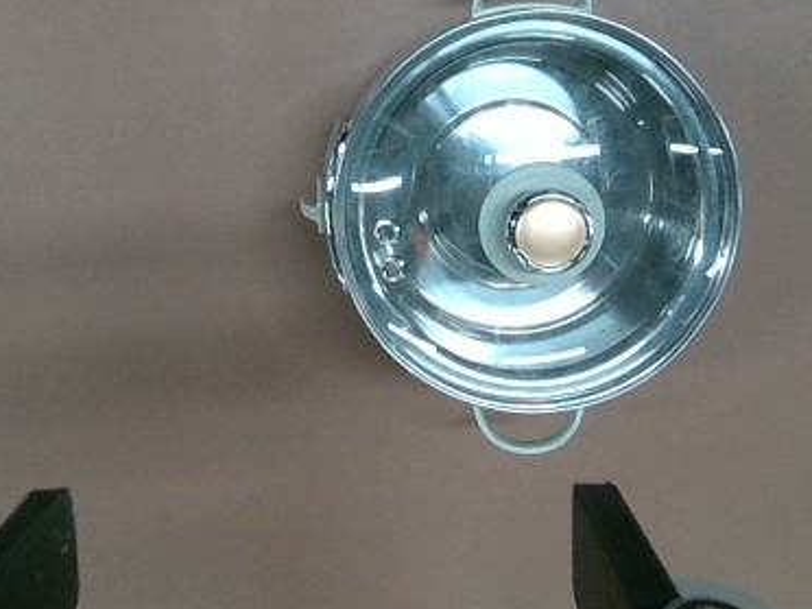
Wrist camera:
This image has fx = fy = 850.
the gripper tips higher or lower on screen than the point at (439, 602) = higher
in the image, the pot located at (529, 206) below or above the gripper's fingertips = above
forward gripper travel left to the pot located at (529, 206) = 293mm
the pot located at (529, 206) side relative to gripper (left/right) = right
